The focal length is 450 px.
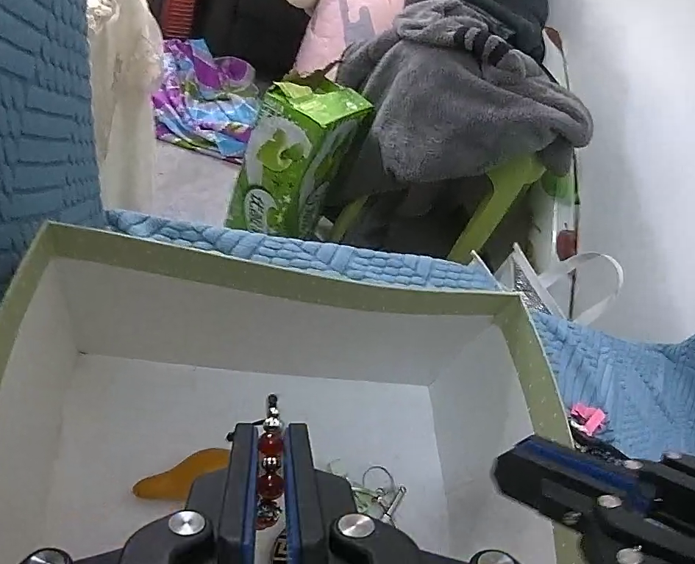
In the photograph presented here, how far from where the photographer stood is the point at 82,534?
0.548 ft

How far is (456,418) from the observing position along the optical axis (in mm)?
265

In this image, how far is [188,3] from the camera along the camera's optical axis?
112.3cm

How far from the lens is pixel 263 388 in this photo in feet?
0.854

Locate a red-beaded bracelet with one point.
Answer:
[267, 465]

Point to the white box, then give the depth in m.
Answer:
(252, 308), 0.208 m

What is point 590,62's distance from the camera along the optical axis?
0.789 m

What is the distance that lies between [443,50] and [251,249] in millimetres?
505

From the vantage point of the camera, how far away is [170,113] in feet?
3.334

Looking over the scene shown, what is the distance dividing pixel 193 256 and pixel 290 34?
1205 millimetres

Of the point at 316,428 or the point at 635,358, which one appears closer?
the point at 316,428

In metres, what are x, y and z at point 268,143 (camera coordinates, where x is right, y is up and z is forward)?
(-0.119, 0.220, 0.683)

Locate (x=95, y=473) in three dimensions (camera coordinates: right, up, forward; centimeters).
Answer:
(-12.7, -9.8, 19.0)

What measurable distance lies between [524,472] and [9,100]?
0.778 feet

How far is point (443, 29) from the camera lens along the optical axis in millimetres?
617

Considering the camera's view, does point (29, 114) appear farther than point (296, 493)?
Yes

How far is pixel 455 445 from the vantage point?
0.262 m

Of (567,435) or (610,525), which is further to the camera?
(567,435)

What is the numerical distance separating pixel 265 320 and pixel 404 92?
0.574 meters
